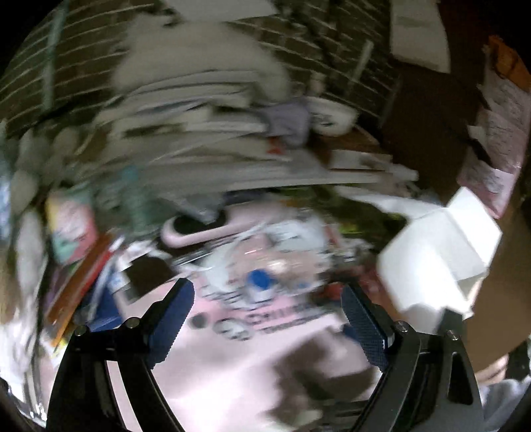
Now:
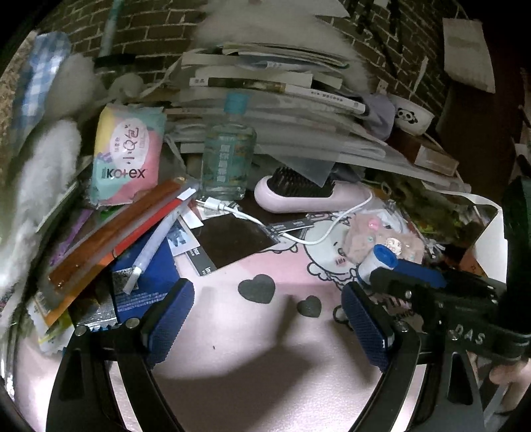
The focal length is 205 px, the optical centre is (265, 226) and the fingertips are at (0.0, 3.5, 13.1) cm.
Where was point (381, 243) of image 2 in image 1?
[261, 267]
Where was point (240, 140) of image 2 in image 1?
[144, 196]
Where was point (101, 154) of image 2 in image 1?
[55, 231]
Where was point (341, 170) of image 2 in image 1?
[243, 193]
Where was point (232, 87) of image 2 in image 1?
[143, 134]
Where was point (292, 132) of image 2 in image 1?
[188, 173]
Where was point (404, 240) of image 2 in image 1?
[294, 258]
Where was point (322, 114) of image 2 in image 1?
[218, 147]
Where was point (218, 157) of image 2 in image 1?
[133, 211]
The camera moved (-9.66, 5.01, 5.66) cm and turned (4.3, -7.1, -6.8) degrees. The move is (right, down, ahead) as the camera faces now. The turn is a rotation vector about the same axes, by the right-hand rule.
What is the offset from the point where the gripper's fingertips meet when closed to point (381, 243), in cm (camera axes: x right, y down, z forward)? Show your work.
Same point in image 1: (261, 267)
Lens distortion: too large to triangulate
Depth: about 18.4 cm
Right of the camera: about 11.9 cm
Down from the camera: about 1.7 cm
From the fingertips = (right, down, depth) - fingertips = (11.9, 1.7, 18.4) - (0.0, 3.5, 13.1) = (11.9, -1.8, 5.3) cm
Between the fingers? no
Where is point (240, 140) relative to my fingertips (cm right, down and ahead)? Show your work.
Same point in image 1: (144, 196)
Lens distortion: large, but it has little effect on this depth
Corrected for the turn = (144, 196) rotated by (-4.3, 7.1, 6.8) degrees = (180, 201)
Parallax in y = 201 - 140 = 61 px
Pixels from centre = 201 - 226 = -25 px
Depth = (focal length * move down - pixels from centre * move ahead) / parallax = (205 * 5.01 - (-25) * 5.66) / 61 = (1027.05 - (-141.5)) / 61 = 1168.55 / 61 = 19.2 cm
Right of the camera: about -2.5 cm
Down from the camera: about -8.7 cm
From the fingertips = (right, down, depth) - fingertips = (-2.5, -8.7, 19.2) - (0.0, 3.5, 13.1) = (-2.5, -12.2, 6.1) cm
Between the fingers? no
